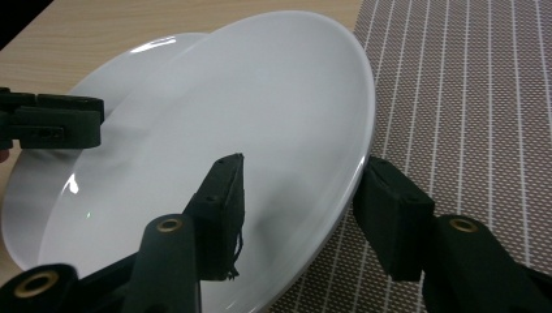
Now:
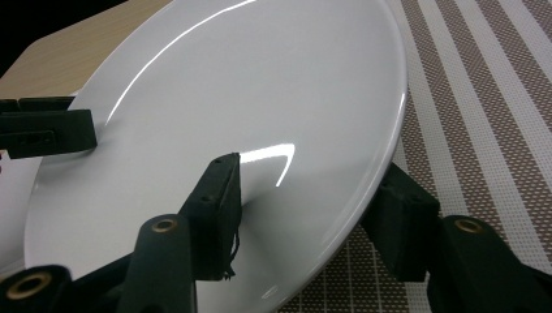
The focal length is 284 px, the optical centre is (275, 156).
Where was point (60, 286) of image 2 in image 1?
on the gripper
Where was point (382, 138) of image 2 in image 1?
moved
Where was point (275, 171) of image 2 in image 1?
moved
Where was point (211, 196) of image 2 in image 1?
on the gripper
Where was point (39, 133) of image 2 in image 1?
moved
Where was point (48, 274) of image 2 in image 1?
on the gripper
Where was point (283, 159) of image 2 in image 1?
moved
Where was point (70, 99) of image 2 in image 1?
moved
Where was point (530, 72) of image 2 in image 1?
out of view
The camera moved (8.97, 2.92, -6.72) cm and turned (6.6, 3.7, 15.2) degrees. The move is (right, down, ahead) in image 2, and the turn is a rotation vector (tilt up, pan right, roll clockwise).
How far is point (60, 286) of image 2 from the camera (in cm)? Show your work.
Same point in image 1: it moves with the camera, so can't triangulate
Estimated depth ~ 5.3 cm
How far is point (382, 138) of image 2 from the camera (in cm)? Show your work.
Same point in image 1: it moved, so can't triangulate
Estimated depth ~ 7.9 cm
